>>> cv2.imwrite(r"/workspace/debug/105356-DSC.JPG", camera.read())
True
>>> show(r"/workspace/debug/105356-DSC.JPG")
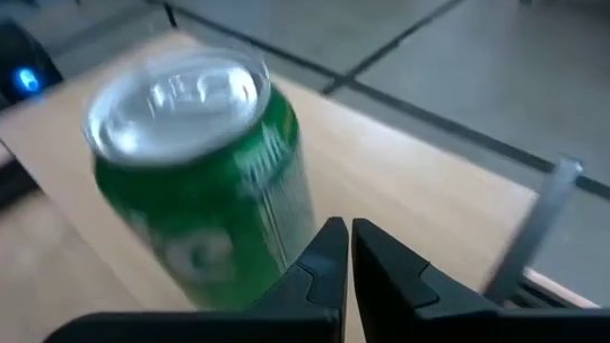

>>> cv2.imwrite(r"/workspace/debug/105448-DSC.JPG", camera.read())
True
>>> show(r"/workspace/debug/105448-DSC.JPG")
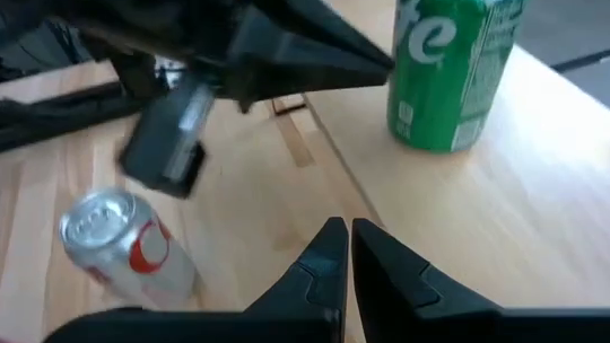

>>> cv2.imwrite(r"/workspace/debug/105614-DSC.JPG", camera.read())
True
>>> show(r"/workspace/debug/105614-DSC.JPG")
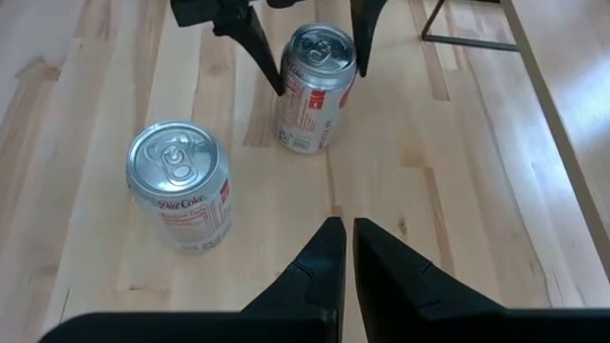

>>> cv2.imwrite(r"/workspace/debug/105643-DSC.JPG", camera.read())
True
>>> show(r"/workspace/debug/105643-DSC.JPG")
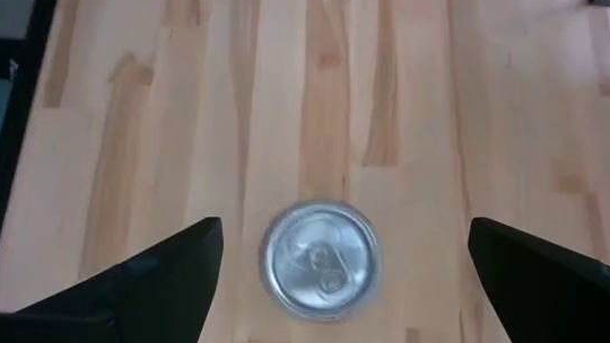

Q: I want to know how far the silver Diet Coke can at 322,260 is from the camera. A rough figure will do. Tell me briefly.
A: About 174 millimetres from the camera.
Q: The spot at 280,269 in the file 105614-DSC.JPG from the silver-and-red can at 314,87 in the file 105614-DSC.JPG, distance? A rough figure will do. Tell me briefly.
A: About 161 millimetres apart.
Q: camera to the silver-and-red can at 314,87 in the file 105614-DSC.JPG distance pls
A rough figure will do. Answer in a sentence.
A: I'd say 290 millimetres.
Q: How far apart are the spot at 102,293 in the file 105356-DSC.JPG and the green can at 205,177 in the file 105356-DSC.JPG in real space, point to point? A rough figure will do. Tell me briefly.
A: Approximately 330 millimetres.
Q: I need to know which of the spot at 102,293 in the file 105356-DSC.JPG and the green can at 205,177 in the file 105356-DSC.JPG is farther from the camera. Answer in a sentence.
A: The farther one is the spot at 102,293 in the file 105356-DSC.JPG.
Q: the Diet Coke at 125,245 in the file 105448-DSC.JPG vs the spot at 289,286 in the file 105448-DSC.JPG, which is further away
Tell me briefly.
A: Probably the Diet Coke at 125,245 in the file 105448-DSC.JPG.
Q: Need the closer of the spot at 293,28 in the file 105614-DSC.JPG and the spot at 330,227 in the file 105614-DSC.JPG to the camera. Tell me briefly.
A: Should be the spot at 330,227 in the file 105614-DSC.JPG.
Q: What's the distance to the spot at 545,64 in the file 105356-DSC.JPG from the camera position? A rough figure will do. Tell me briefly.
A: Maybe 1846 millimetres.
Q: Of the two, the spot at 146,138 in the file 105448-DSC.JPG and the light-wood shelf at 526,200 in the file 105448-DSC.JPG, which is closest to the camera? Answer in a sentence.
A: The spot at 146,138 in the file 105448-DSC.JPG is in front.
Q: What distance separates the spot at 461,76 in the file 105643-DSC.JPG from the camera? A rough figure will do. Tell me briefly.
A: Roughly 335 millimetres.
